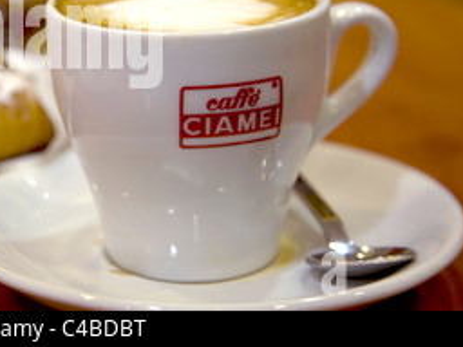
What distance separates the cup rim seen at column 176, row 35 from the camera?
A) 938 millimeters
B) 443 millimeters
B
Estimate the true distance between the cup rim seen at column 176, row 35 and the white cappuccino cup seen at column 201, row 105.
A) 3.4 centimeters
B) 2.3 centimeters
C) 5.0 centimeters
B
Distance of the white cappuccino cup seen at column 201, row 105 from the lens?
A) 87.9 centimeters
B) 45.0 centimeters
B
